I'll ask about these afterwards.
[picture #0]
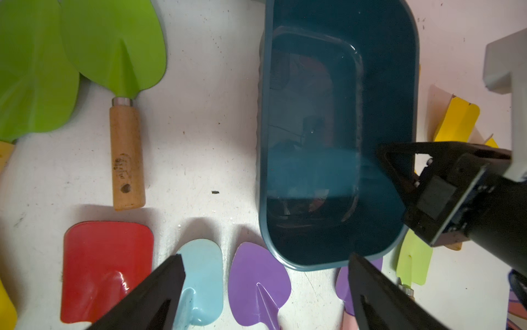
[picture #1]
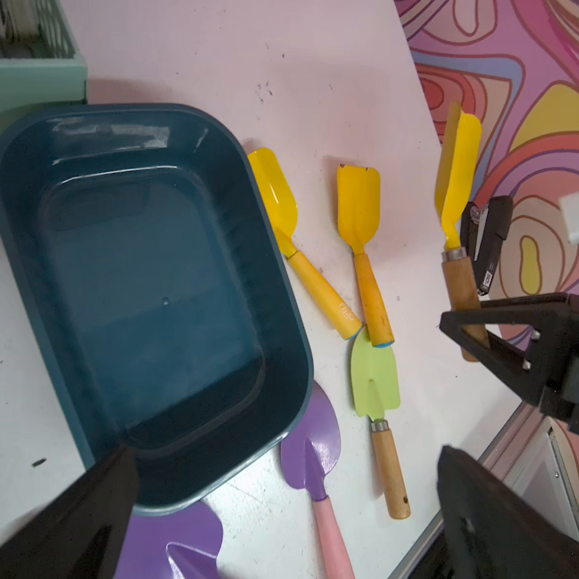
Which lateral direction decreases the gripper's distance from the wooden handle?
right

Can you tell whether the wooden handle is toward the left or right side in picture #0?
left

